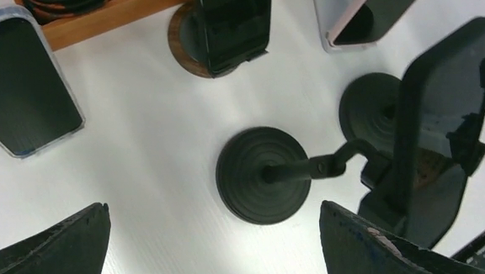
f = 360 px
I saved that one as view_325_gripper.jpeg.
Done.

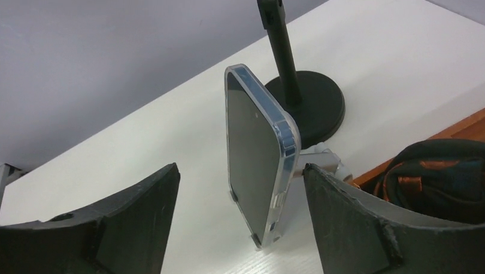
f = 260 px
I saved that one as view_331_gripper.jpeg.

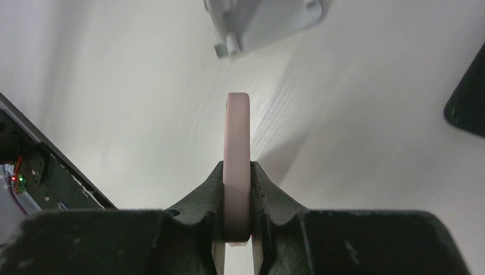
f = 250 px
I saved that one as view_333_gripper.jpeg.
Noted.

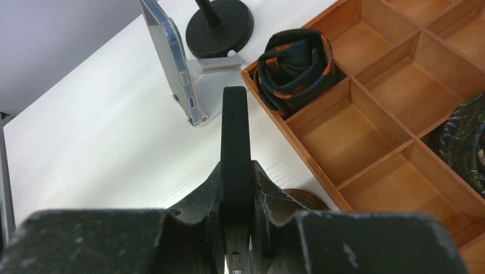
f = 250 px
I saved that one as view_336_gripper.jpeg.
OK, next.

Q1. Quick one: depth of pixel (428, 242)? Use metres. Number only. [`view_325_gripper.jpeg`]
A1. 0.233

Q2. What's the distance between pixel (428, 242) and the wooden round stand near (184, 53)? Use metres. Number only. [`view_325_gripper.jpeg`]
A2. 0.298

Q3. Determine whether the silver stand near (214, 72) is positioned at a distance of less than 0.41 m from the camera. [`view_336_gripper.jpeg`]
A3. Yes.

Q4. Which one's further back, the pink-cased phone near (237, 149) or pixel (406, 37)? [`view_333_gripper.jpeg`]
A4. pixel (406, 37)

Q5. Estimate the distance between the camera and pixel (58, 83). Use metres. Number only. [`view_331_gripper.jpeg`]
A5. 0.412

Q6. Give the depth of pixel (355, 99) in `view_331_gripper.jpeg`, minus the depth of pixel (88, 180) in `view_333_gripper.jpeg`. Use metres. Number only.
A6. -0.109

